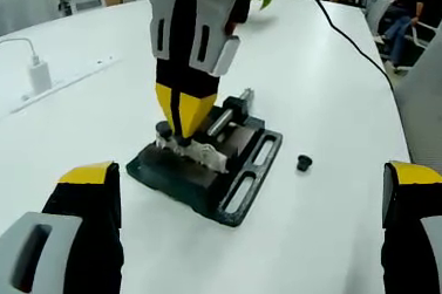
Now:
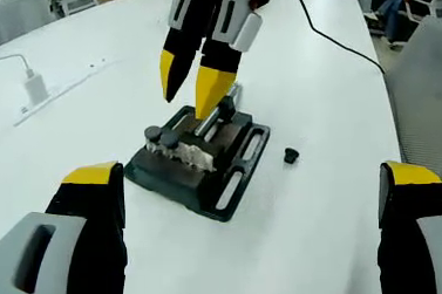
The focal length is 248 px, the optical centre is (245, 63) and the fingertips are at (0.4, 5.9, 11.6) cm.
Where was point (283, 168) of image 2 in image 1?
[295, 174]
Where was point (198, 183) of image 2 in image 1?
[209, 184]
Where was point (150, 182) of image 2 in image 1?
[156, 180]
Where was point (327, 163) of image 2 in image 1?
[339, 171]
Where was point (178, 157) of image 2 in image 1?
[189, 156]
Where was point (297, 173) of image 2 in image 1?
[309, 180]
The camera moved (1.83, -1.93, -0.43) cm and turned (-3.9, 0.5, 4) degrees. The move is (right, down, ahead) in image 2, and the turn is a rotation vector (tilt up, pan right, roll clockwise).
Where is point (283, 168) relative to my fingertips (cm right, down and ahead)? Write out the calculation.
In image 1: (295, 174)
Lens distortion: too large to triangulate
Depth ≈ 28.4 cm
Right of the camera ≈ 4.6 cm
Down from the camera ≈ 13.0 cm
From the fingertips = (right, down, depth) - fingertips = (4.6, 13.0, 28.4) - (0.4, 5.9, 11.6) = (4.2, 7.1, 16.8) cm
Between the fingers? no
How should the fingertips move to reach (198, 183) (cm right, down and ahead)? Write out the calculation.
In image 1: (209, 184)
Lens distortion: too large to triangulate
Depth ≈ 21.0 cm
Right of the camera ≈ -4.4 cm
Down from the camera ≈ 11.3 cm
From the fingertips = (right, down, depth) - fingertips = (-4.4, 11.3, 21.0) - (0.4, 5.9, 11.6) = (-4.8, 5.4, 9.4) cm
Between the fingers? no
